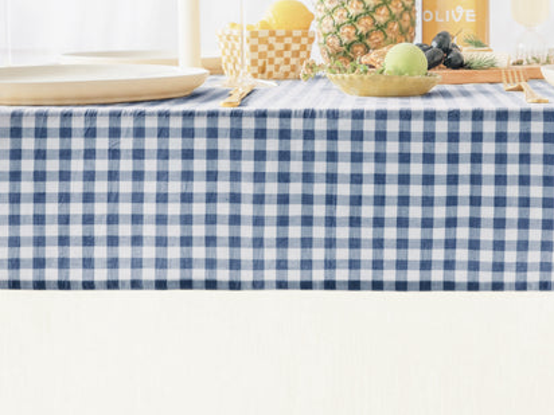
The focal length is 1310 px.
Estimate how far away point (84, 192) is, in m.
1.392
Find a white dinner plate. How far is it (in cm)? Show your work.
Pixel: (136, 59)
Edge pixels: (61, 55), (221, 62)
Size in pixels = sqrt((221 - 61)**2 + (62 - 55)**2) = 160 px
Actual size ~ 22.8 cm
Distance from the camera = focal length * actual size / size in pixels = 1310 * 22.8 / 160 = 186.7 cm
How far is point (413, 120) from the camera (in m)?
1.386
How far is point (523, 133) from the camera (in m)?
1.386
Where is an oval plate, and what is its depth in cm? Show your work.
Pixel: (385, 85)
Edge pixels: (327, 77), (436, 85)
Size in pixels = sqrt((436 - 327)**2 + (85 - 77)**2) = 109 px
Actual size ~ 12.3 cm
Distance from the camera = focal length * actual size / size in pixels = 1310 * 12.3 / 109 = 147.8 cm
